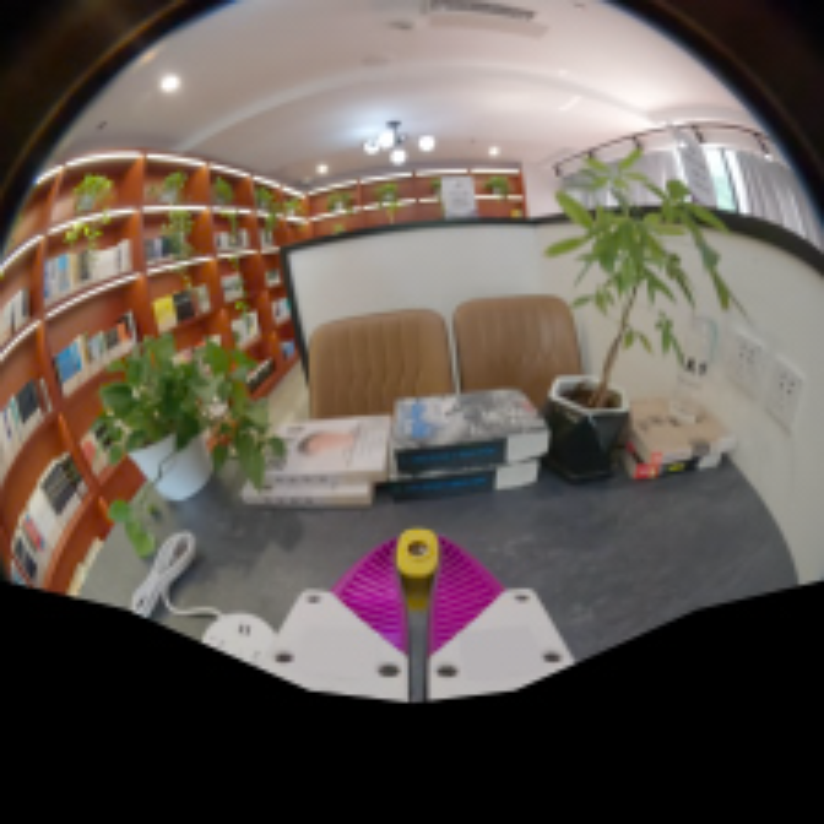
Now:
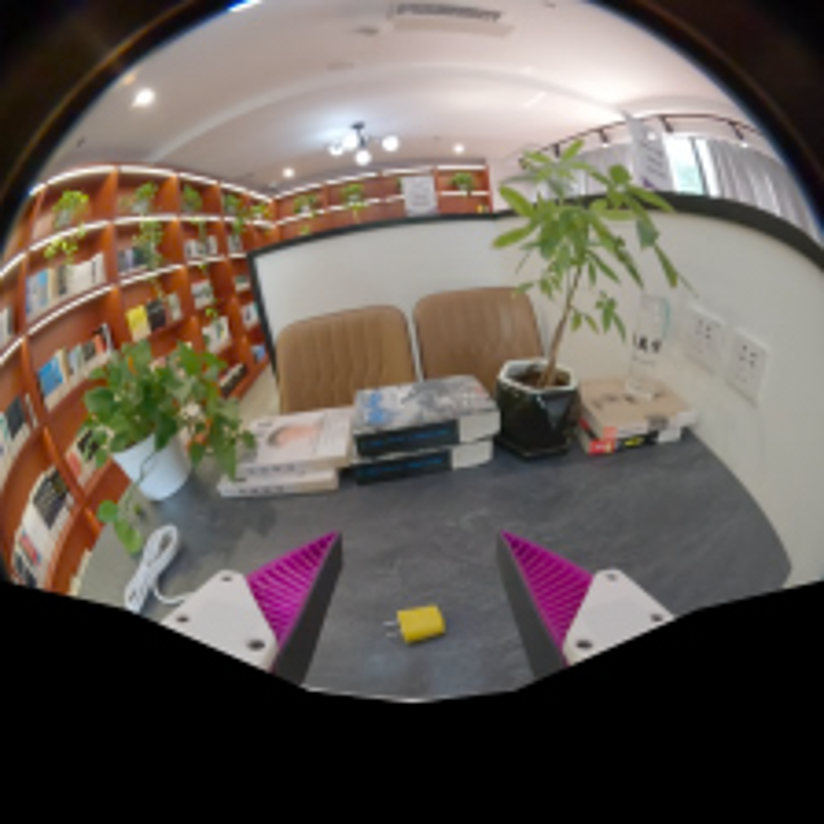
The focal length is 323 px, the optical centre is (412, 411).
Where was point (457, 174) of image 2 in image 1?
[493, 177]
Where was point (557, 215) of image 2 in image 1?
[614, 226]
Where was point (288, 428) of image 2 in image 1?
[321, 435]
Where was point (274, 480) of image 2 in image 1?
[303, 490]
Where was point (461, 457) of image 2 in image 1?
[506, 478]
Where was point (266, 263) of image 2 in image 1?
[299, 259]
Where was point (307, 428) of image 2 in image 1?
[341, 437]
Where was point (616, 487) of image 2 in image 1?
[659, 515]
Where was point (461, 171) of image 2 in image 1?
[496, 174]
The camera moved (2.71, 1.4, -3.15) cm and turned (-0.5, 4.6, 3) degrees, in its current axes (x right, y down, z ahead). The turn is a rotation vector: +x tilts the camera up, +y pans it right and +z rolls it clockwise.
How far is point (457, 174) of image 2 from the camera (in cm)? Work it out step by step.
In image 1: (493, 177)
Lens distortion: too large to triangulate
Depth by eye ≈ 375.1 cm
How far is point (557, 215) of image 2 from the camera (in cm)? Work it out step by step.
In image 1: (614, 226)
Lens distortion: too large to triangulate
Depth by eye ≈ 35.2 cm
